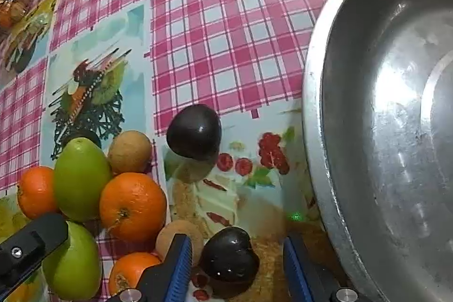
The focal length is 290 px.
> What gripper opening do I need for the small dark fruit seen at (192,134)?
27 mm
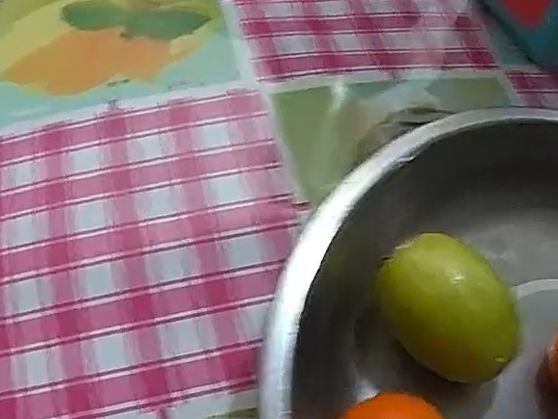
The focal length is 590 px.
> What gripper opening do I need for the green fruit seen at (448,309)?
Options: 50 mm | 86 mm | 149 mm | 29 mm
50 mm
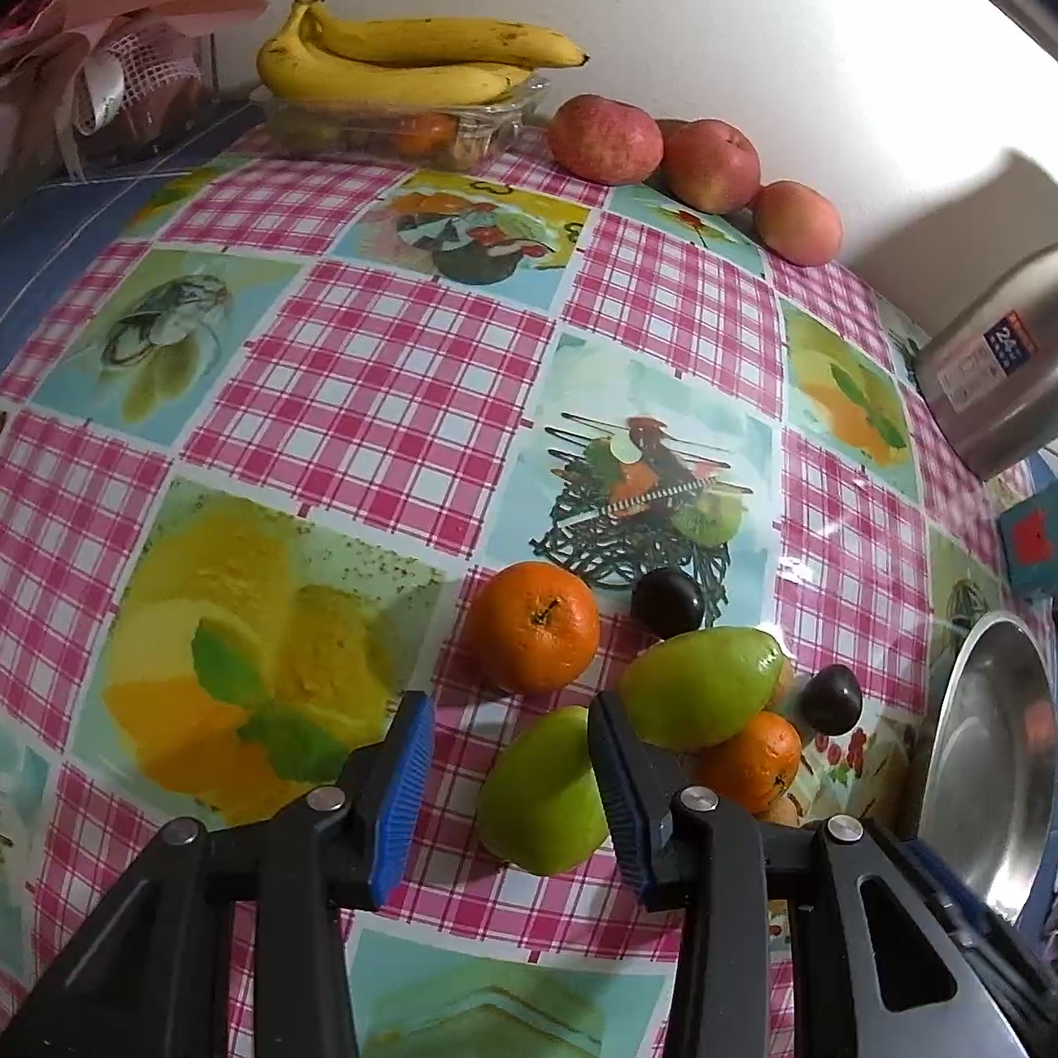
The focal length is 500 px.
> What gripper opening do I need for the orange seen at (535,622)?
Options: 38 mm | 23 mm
38 mm
